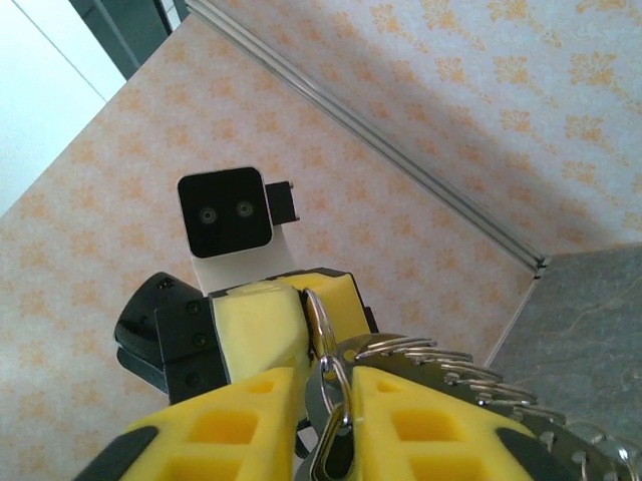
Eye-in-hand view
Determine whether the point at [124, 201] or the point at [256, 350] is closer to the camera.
The point at [256, 350].
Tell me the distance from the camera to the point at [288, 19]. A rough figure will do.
28 in.
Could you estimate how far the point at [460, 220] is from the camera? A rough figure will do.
35 in.
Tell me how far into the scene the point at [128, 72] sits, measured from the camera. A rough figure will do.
108 in.
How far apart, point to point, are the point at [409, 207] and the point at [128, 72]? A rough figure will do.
106 in.
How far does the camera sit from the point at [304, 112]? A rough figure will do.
34 in.
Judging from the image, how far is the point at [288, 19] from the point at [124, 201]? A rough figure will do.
19 in.
